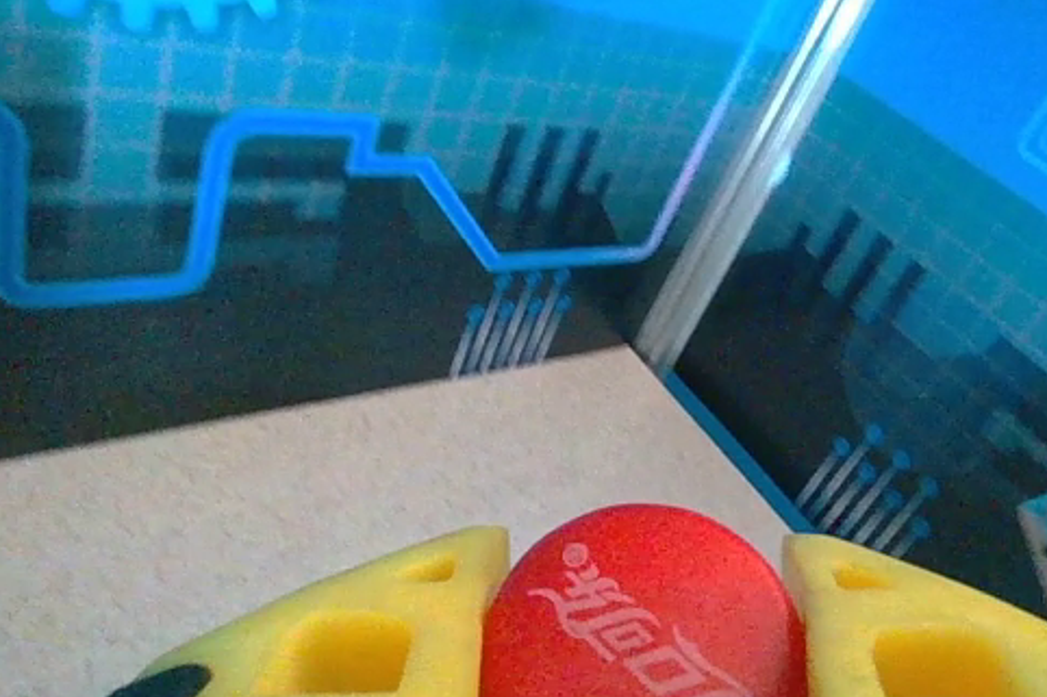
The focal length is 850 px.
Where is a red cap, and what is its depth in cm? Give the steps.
Pixel: (637, 661)
Edges: (483, 649), (802, 649)
Span in the image = 802 − 483 = 319 px
Actual span ≈ 2.8 cm
Depth = focal length × actual span / span in the image = 850 × 2.8 / 319 = 7.5 cm
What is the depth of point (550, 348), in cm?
94.5
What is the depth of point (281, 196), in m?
0.615
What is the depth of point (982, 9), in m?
0.748
